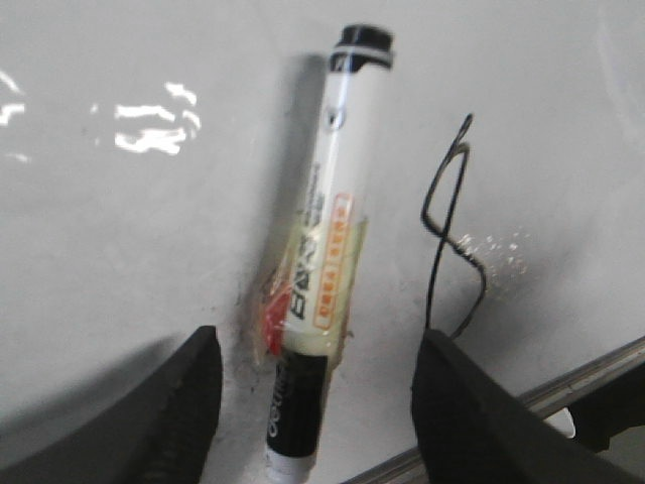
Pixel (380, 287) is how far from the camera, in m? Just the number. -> 0.17
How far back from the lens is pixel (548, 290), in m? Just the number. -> 0.25
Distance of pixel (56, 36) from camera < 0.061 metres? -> No.
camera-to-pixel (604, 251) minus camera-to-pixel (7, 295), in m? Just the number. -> 0.17
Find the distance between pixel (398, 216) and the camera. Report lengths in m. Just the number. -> 0.17
